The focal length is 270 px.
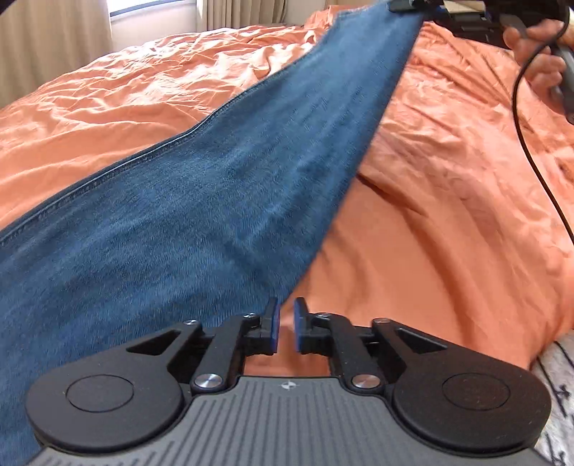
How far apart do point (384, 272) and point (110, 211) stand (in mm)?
232

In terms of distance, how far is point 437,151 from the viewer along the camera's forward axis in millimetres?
330

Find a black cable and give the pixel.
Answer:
(520, 125)

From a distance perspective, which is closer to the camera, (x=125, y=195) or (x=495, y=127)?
(x=125, y=195)

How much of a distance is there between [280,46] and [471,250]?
2.274ft

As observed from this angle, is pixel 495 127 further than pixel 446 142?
Yes

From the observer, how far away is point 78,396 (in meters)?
0.044

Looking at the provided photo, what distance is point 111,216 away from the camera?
0.656 ft

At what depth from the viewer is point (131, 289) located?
165mm

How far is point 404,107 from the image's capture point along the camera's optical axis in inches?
16.42

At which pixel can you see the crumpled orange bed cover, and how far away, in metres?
(448,200), 0.248 metres

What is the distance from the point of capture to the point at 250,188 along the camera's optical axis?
0.229 metres

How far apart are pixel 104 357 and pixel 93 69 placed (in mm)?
850

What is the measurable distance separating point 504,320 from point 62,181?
1.550 ft

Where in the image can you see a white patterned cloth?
(559,386)

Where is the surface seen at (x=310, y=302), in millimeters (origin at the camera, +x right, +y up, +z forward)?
(17, -40, 170)

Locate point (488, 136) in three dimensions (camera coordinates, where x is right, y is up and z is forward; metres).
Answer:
(0.425, 0.215, 0.408)

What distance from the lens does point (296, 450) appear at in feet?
0.133

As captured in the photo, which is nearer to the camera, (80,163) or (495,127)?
(80,163)

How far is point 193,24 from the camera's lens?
1167mm
